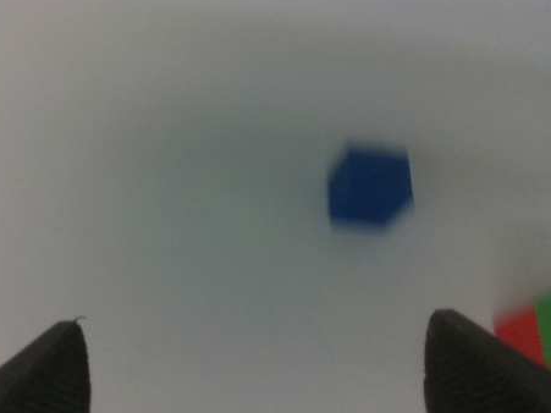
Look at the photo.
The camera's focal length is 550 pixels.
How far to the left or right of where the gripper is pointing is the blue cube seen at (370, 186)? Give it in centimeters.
9.9 cm to the right

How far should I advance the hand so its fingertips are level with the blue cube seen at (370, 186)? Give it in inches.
12.2 in

